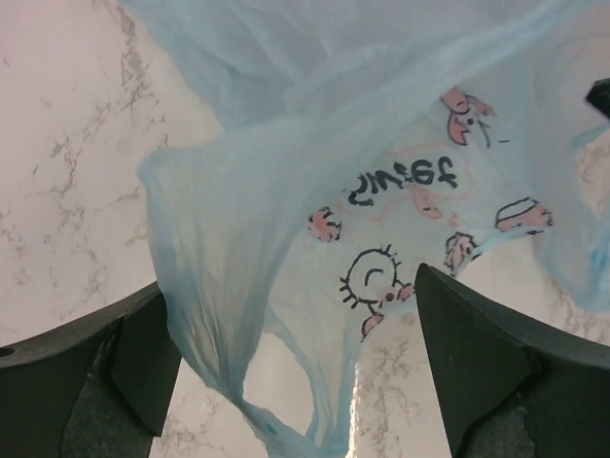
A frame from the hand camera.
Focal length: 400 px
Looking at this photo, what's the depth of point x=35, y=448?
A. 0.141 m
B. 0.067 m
B

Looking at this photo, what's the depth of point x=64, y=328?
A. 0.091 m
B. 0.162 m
A

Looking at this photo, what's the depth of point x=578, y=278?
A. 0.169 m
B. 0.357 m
B

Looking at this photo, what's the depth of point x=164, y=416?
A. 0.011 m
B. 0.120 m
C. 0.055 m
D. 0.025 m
B

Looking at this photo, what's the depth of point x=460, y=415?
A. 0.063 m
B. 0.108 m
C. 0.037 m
B

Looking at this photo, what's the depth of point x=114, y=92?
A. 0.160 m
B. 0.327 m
B

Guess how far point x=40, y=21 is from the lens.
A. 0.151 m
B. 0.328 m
B

